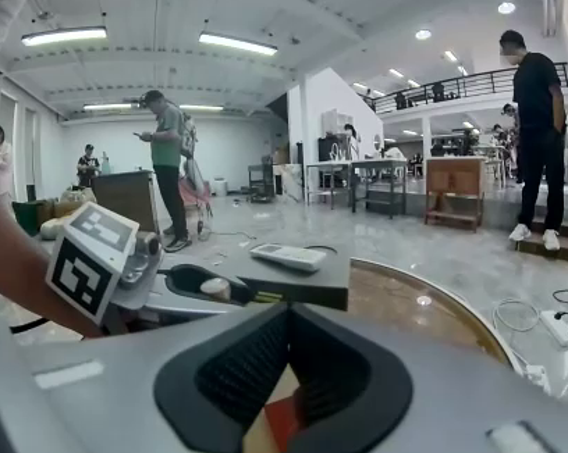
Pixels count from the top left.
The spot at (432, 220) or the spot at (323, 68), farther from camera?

the spot at (323, 68)

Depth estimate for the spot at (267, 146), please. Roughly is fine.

approx. 5.6 metres

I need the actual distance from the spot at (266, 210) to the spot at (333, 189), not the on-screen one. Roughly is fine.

approx. 1.2 metres

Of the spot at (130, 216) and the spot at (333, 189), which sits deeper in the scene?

the spot at (333, 189)

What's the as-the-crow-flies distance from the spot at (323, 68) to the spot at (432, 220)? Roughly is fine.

approx. 3.2 metres

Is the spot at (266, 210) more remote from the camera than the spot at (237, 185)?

no

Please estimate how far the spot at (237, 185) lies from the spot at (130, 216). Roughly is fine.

approx. 4.1 metres

